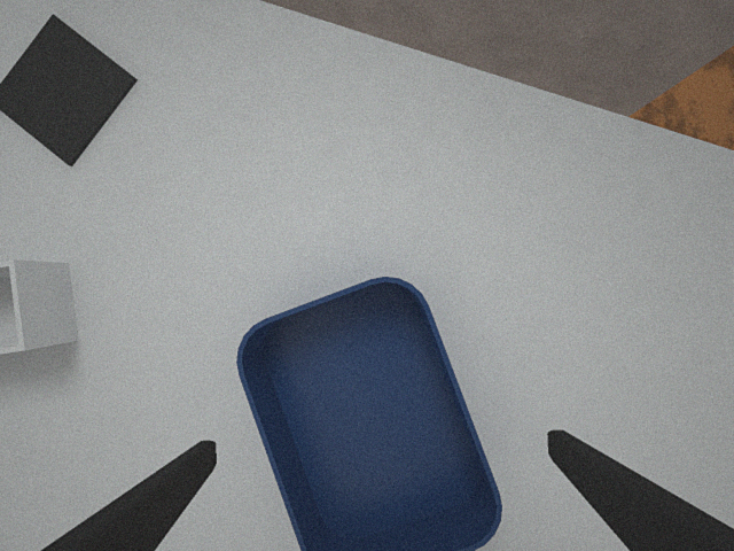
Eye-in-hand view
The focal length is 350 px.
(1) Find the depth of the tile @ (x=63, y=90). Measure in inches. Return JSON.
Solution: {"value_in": 10.3}
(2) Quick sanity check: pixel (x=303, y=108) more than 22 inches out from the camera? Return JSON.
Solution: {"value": false}
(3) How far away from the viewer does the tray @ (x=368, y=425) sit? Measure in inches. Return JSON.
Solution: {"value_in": 9.7}
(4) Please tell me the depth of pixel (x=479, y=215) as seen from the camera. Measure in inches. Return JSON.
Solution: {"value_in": 9.8}
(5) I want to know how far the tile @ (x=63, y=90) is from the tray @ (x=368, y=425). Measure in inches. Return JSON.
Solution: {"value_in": 13.3}
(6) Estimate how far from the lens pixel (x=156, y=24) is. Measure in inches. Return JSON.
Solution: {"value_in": 10.4}
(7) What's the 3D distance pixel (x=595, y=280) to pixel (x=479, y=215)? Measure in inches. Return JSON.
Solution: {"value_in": 3.6}
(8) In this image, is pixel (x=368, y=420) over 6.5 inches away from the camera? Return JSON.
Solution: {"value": true}
